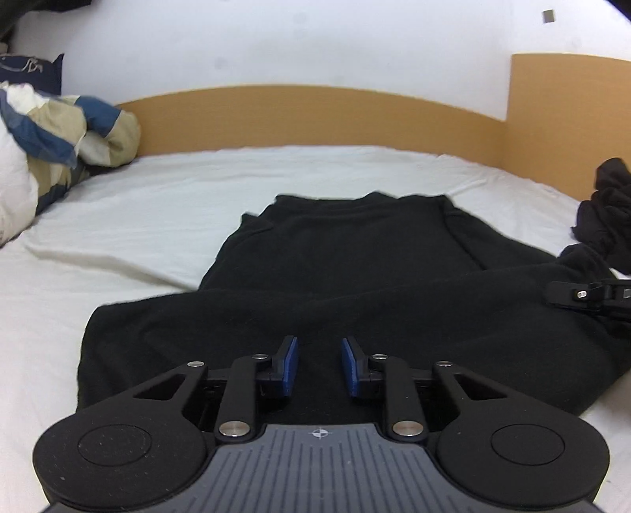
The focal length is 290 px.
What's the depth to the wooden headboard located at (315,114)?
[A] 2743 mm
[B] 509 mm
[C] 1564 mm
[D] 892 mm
[D]

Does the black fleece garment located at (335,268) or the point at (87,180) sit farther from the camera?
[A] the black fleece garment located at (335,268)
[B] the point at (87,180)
[B]

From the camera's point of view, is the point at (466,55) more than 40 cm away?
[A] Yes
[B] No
[A]

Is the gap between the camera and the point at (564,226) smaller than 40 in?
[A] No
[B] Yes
[B]

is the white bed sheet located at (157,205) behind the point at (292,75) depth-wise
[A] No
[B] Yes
[A]

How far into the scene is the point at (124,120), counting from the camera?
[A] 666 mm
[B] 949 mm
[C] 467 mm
[A]

